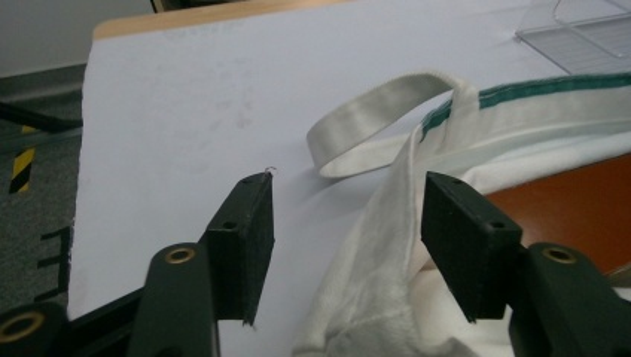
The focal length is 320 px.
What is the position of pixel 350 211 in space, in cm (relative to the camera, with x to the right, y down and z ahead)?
(2.3, 2.2, 21.1)

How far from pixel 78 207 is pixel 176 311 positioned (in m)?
0.205

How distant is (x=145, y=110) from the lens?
27.1 centimetres

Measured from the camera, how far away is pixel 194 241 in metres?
0.195

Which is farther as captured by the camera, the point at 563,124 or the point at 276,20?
the point at 276,20

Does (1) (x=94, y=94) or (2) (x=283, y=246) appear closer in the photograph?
(2) (x=283, y=246)

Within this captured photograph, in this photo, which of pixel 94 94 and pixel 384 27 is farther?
pixel 384 27

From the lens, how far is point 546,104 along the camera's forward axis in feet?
0.617

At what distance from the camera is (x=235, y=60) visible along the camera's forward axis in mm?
322

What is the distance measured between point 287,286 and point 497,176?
0.408 feet

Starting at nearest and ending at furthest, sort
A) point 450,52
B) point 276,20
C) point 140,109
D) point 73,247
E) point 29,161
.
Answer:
point 73,247, point 140,109, point 450,52, point 276,20, point 29,161

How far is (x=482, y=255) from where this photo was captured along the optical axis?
0.232ft

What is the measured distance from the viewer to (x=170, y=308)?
5.4cm

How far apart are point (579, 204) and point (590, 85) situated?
87 mm

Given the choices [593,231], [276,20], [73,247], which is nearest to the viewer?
[593,231]

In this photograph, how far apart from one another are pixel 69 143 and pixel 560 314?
4.591 feet

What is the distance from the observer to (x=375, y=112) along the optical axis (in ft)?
0.560

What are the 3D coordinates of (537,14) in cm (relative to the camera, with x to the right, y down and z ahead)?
(23.2, -17.2, 33.4)

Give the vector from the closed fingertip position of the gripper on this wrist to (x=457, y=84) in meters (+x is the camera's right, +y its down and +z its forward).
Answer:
(0.058, -0.053, 0.040)

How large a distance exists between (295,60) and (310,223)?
18.9 cm

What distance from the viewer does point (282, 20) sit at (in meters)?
0.377

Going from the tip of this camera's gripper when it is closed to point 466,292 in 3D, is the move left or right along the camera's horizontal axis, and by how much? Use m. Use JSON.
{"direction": "right", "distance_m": 0.027}

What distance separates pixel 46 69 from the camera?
3.944 feet

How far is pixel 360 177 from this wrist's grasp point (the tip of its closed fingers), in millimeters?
118

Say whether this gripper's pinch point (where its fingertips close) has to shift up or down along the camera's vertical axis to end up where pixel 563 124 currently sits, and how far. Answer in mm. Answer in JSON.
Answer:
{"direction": "up", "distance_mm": 40}

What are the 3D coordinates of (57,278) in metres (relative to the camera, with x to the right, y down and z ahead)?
(-0.658, 0.255, 0.816)

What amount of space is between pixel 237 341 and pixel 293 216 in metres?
0.078
